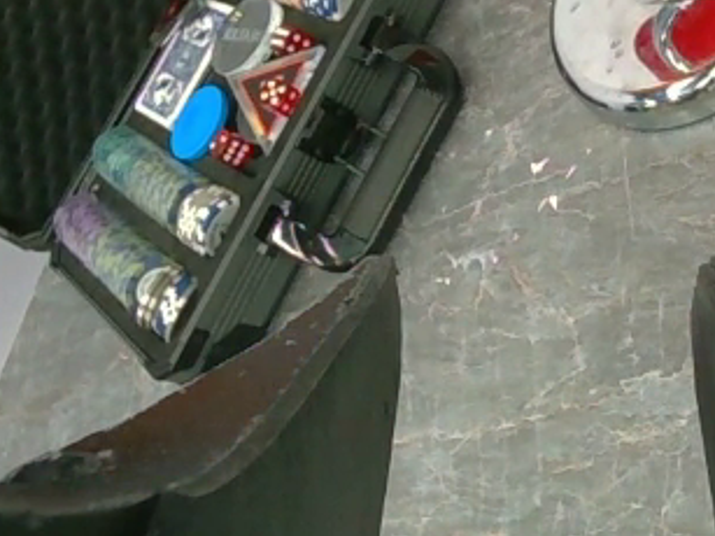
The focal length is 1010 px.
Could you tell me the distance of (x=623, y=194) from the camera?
1.500ft

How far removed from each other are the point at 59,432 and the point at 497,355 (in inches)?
15.30

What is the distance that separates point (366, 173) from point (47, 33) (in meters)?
0.324

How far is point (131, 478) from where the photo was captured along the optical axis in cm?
7.6

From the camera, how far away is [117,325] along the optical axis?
64.7 centimetres

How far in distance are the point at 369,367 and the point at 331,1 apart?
49.3 centimetres

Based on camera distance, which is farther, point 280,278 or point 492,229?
point 280,278

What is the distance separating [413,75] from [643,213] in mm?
177

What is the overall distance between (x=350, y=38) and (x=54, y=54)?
0.285 meters

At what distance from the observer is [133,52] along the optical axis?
2.472 feet

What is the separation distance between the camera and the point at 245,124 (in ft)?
2.044

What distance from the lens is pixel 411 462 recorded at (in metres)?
0.501

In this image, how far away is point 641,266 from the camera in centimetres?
43.7

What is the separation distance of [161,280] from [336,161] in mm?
121

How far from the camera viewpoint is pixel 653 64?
44.4 centimetres

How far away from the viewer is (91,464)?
0.082 m

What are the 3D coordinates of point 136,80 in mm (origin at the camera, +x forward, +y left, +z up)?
(737, 151, 133)

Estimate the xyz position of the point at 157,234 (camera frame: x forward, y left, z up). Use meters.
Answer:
(0.642, 0.117, 0.022)

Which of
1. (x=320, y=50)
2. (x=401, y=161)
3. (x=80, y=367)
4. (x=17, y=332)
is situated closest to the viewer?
(x=401, y=161)

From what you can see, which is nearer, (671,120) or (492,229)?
(671,120)

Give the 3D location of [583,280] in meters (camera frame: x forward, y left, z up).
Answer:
(0.459, -0.104, -0.006)

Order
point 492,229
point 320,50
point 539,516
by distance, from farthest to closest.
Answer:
point 320,50, point 492,229, point 539,516

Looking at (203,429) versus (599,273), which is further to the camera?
(599,273)
